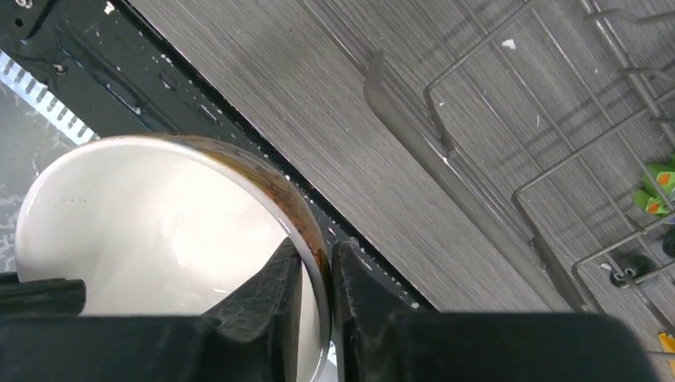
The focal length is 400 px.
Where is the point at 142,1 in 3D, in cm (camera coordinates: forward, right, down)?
(30.6, -15.2, -14.8)

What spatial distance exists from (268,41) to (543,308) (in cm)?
35.9

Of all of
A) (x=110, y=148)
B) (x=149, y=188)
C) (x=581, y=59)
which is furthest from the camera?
(x=581, y=59)

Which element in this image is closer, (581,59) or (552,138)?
(581,59)

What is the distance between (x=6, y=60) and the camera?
33.3 centimetres

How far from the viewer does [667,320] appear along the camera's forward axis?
38.8 centimetres

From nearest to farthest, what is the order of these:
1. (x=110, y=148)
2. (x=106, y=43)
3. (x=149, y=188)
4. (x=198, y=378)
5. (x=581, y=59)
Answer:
1. (x=198, y=378)
2. (x=110, y=148)
3. (x=149, y=188)
4. (x=581, y=59)
5. (x=106, y=43)

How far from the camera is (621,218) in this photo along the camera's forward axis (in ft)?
1.146

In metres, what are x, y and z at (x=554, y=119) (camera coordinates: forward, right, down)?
(0.318, 0.170, -0.056)

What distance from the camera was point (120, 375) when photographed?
0.030m

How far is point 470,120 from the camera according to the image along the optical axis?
1.067 ft

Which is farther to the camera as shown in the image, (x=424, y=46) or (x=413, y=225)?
(x=413, y=225)

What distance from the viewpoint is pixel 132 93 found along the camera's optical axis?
33.8 cm

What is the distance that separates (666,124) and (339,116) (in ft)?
0.818

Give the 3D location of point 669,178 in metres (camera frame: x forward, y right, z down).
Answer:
(0.313, 0.255, -0.009)

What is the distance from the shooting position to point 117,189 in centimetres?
14.8

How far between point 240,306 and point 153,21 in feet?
1.008

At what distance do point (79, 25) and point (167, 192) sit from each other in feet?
0.818

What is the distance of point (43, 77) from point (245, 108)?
0.581ft

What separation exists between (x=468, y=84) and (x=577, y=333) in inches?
12.04

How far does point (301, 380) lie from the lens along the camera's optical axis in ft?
0.430

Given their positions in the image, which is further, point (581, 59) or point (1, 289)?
point (581, 59)

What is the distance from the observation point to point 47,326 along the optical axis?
0.107ft
